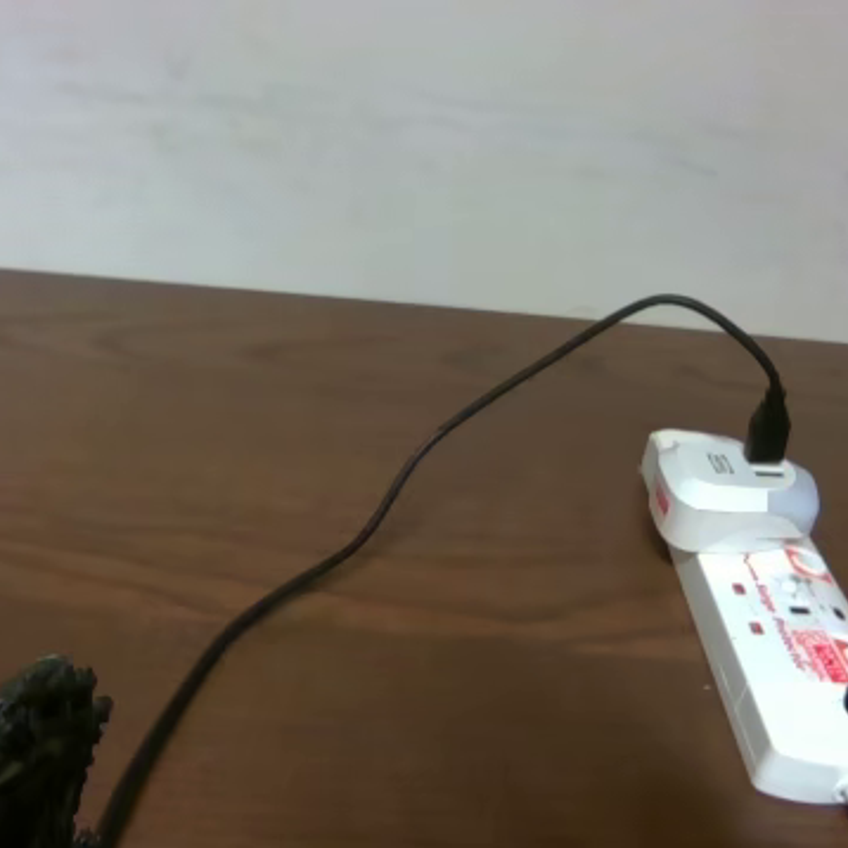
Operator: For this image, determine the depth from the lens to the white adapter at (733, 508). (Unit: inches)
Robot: Approx. 12.9in.
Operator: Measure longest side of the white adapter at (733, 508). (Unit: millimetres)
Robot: Approx. 155mm.
